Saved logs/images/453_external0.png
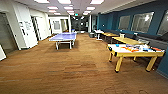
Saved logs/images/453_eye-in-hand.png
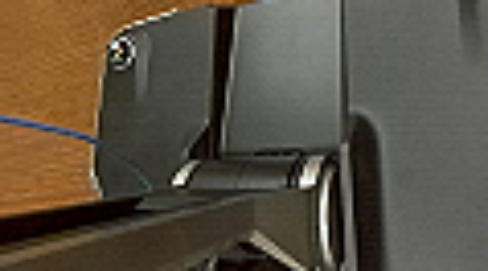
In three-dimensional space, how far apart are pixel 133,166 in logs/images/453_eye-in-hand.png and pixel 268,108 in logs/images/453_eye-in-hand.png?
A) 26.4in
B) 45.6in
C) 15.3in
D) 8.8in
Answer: D
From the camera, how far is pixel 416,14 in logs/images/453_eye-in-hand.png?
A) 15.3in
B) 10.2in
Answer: A
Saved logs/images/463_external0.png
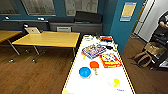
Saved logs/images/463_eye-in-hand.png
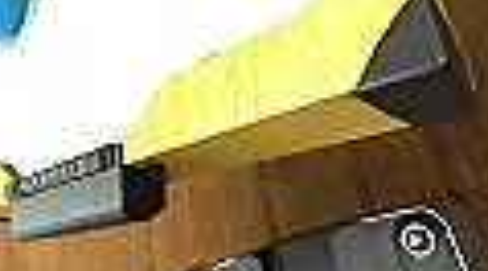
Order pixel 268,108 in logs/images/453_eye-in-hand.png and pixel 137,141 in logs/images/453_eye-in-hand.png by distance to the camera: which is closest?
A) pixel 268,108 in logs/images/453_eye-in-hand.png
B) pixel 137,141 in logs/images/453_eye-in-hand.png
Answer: A
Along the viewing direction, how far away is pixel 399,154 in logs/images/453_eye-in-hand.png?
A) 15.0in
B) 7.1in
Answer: A
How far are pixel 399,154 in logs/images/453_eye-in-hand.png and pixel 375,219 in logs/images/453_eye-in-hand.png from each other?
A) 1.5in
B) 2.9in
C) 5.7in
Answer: B
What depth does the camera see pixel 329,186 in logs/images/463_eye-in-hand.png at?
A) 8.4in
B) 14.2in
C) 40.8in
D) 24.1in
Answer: C
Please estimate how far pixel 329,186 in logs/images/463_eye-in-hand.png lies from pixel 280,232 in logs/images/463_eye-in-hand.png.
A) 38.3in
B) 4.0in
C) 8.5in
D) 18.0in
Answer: C
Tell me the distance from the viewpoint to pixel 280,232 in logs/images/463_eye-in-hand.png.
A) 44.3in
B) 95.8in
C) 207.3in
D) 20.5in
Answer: A
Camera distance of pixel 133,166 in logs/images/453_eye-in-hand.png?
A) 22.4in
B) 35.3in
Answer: A
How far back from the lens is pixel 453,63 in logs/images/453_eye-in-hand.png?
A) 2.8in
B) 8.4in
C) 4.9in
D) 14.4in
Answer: D
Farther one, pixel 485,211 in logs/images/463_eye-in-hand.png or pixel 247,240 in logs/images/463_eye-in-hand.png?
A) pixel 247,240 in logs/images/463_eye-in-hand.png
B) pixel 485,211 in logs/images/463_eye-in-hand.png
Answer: A
